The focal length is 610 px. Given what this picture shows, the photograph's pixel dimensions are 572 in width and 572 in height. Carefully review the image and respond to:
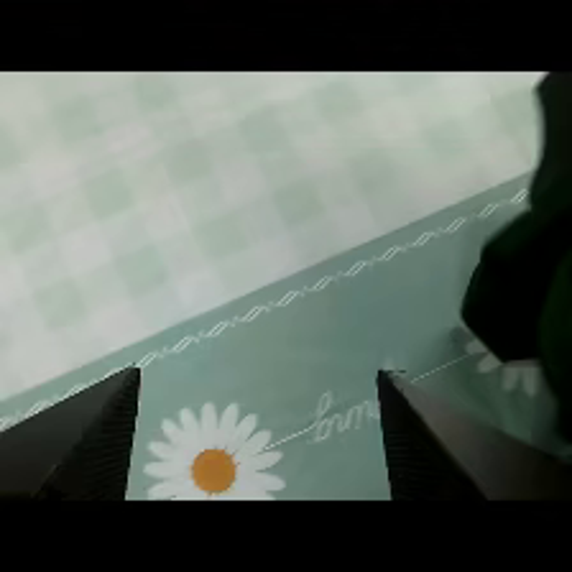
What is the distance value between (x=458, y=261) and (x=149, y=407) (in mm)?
308

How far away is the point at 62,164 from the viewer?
55.6 centimetres

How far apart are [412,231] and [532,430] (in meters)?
0.207

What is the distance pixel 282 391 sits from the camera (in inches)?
21.22

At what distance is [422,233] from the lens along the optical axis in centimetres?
56.6

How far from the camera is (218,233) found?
0.556 metres

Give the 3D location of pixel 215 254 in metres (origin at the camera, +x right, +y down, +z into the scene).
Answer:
(-0.046, -0.038, 0.553)

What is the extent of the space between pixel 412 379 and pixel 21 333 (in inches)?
13.63

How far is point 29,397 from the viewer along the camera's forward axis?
1.738 ft

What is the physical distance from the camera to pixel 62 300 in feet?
1.774

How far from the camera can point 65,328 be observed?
0.538 meters

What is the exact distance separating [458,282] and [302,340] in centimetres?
15.3

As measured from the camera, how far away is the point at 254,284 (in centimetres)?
55.1

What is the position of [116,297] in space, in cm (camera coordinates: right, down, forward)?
(-13.3, 0.1, 54.3)

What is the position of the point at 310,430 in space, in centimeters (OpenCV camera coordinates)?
(3.8, 11.8, 53.6)

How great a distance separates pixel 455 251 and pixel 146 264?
0.282m

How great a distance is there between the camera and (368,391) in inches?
21.36

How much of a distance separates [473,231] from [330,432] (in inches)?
8.98
